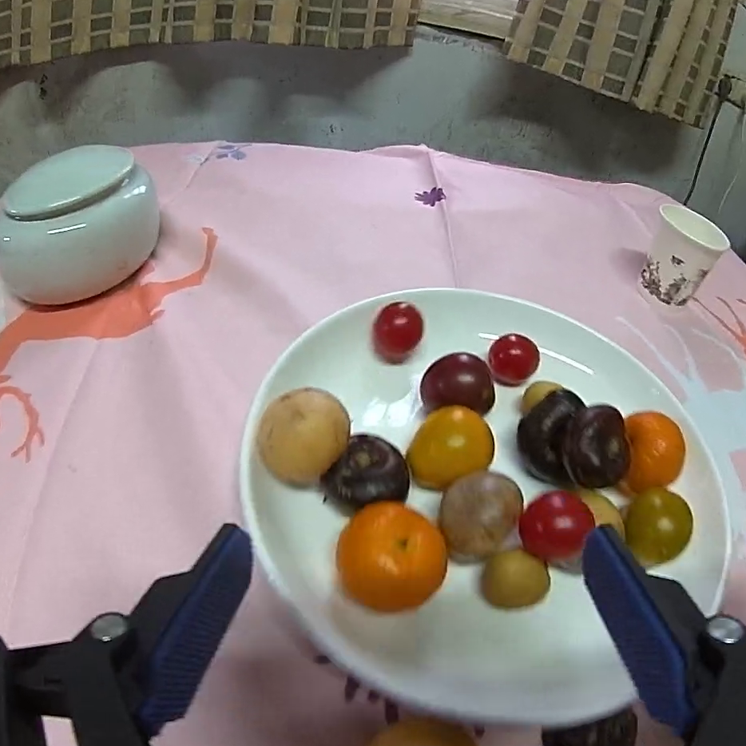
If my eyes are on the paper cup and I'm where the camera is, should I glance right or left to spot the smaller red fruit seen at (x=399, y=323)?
Left.
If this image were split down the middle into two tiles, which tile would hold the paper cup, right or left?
Right.
